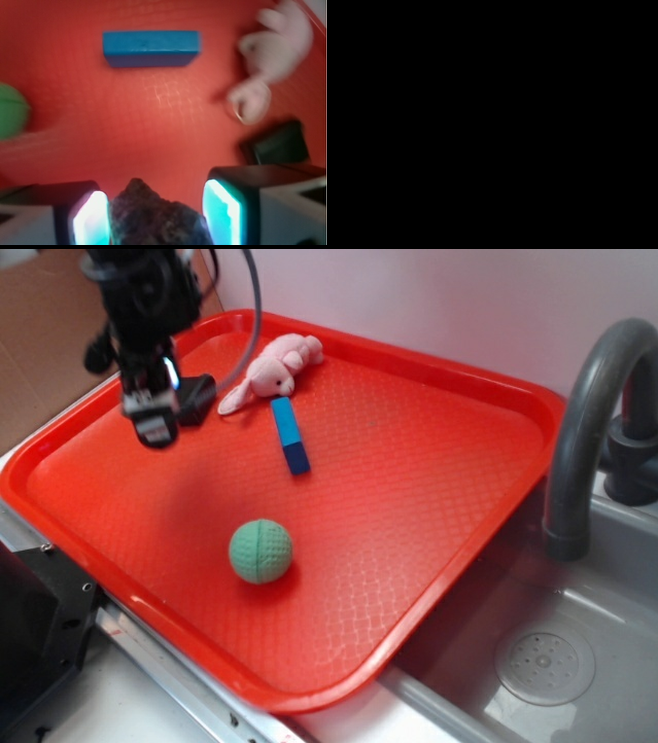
Need depth of the red tray near column 153, row 128 from the camera.

136 millimeters.

Distance of the spot at pixel column 122, row 57 from the lens?

108 millimeters.

So which is further, the spot at pixel column 49, row 117 or the spot at pixel column 284, row 41?

The spot at pixel column 49, row 117.

